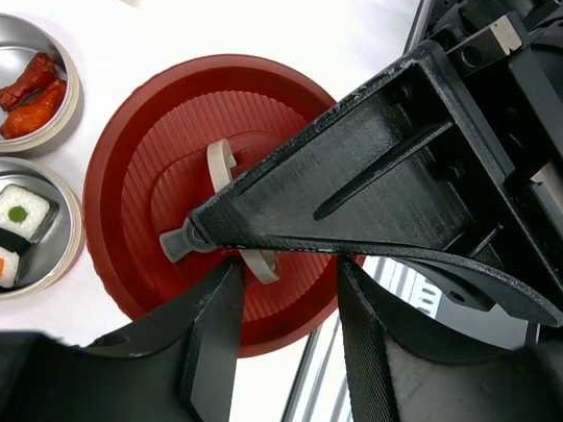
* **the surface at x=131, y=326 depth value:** 8cm
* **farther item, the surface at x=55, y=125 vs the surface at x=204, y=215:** The surface at x=55, y=125
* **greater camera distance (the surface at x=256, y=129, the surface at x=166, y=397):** The surface at x=256, y=129
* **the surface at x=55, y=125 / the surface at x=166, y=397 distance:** 35cm
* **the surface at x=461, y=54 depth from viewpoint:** 12cm
